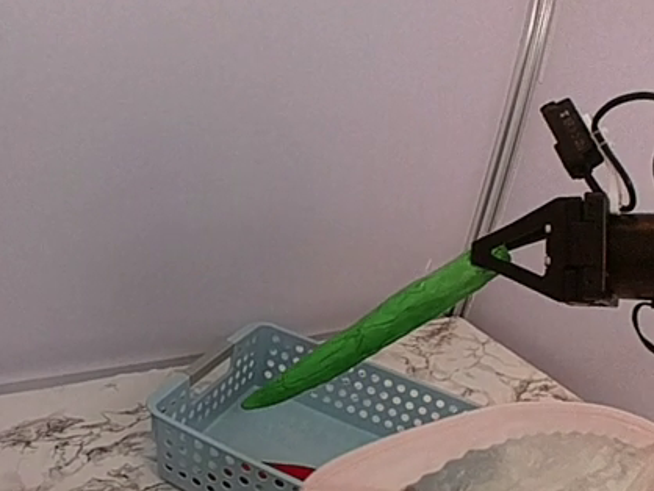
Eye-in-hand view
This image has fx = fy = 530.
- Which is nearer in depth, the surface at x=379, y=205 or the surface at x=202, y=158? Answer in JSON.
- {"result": "surface at x=202, y=158"}
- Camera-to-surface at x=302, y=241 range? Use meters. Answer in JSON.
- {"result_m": 0.706}
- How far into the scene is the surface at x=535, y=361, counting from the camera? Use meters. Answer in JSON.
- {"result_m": 0.849}
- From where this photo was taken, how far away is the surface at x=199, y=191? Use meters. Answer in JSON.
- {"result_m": 0.589}
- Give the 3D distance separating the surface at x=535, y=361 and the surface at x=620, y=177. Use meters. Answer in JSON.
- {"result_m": 0.604}
